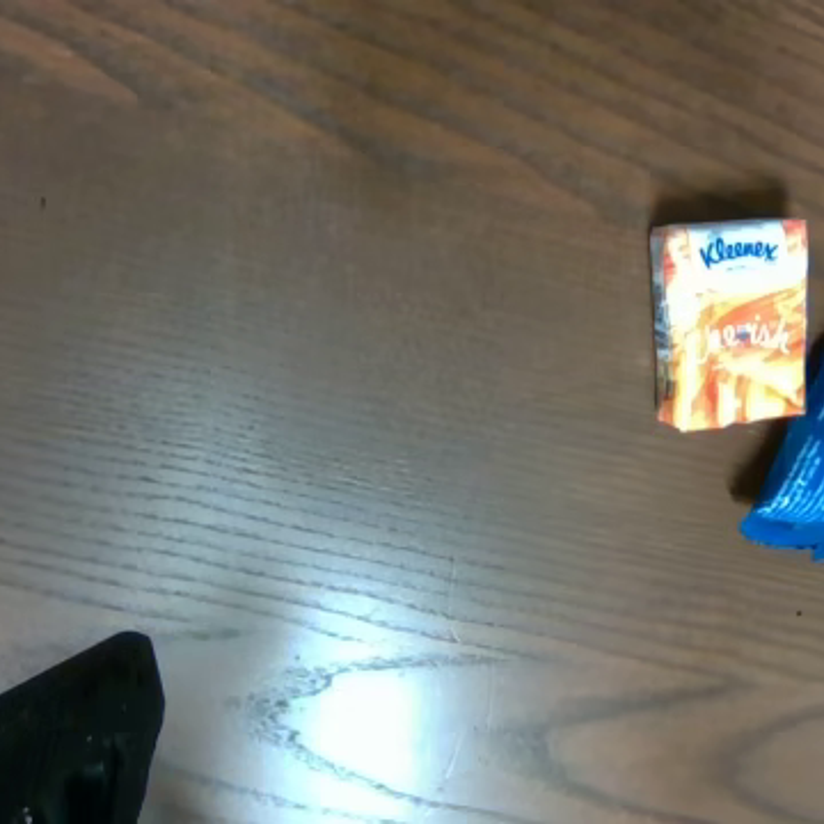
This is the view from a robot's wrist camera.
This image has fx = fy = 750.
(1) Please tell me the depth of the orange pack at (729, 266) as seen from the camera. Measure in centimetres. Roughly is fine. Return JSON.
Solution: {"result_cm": 26}
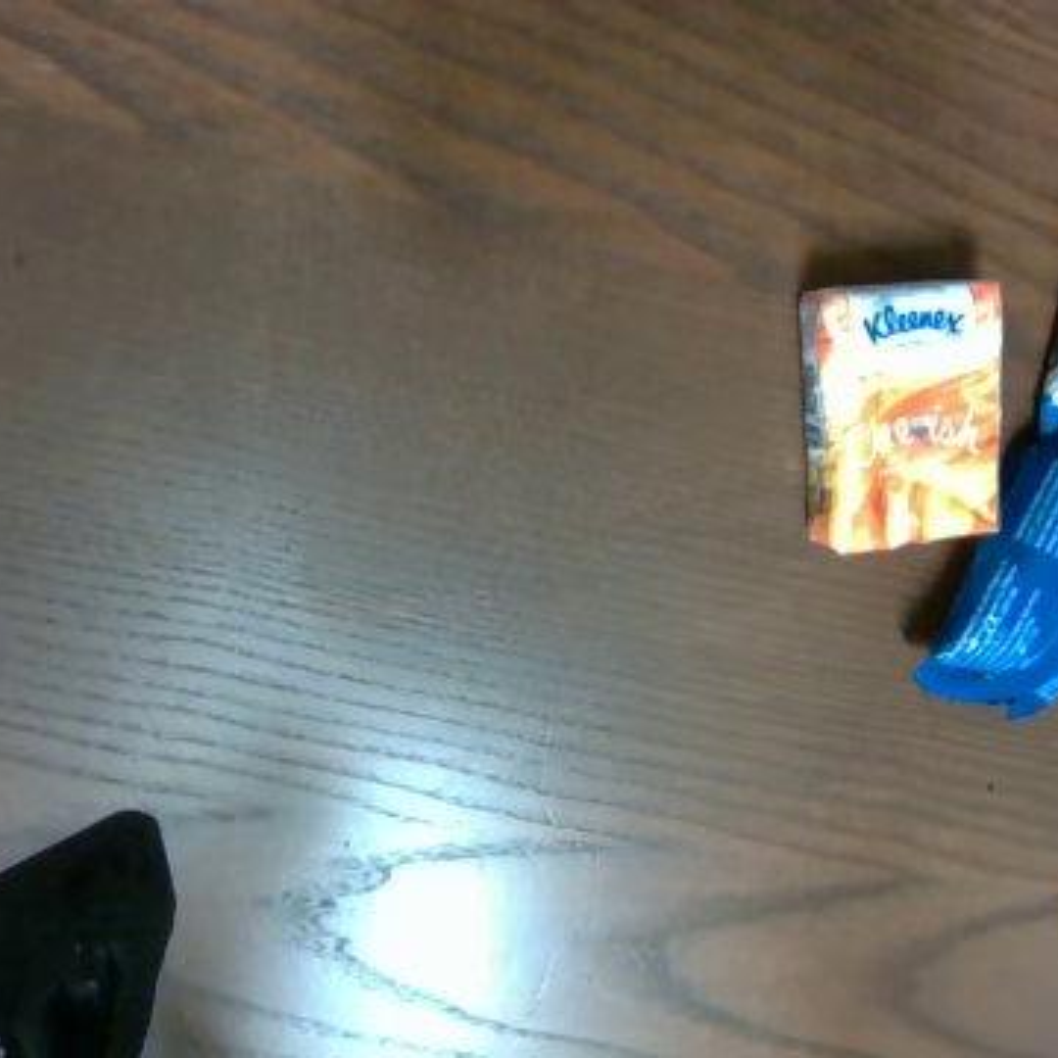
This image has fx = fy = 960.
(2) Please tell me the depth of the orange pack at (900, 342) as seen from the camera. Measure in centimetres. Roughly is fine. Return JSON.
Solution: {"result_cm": 26}
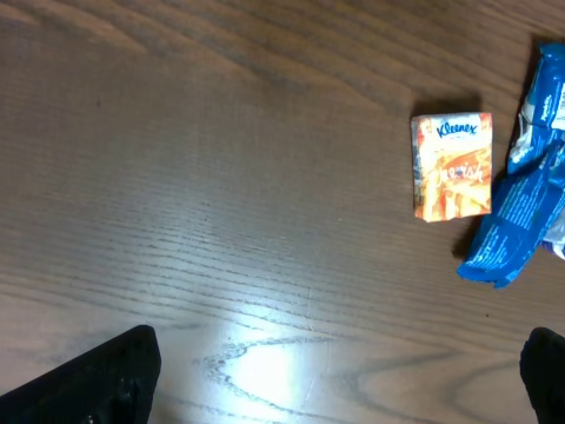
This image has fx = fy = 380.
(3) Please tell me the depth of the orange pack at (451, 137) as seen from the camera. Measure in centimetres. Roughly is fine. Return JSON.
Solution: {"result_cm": 26}
